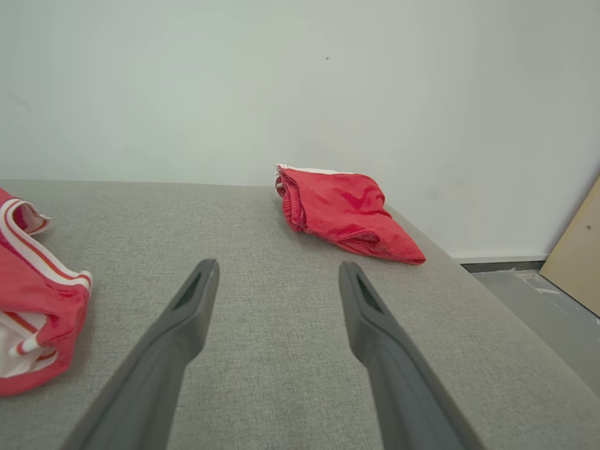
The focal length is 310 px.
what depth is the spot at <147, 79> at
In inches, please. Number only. 20.5
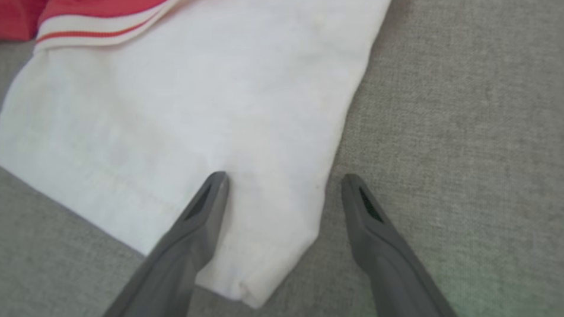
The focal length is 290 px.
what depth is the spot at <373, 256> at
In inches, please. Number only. 2.9
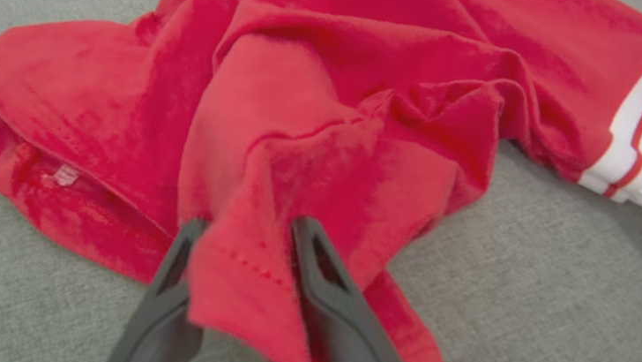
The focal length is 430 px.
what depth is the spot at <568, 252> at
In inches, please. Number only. 7.0
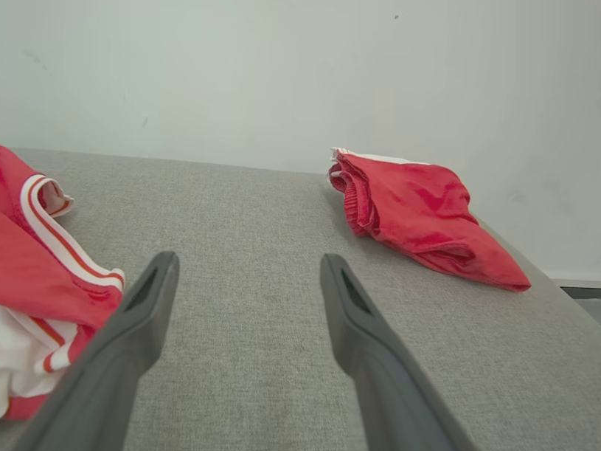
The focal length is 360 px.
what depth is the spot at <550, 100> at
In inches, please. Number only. 26.5
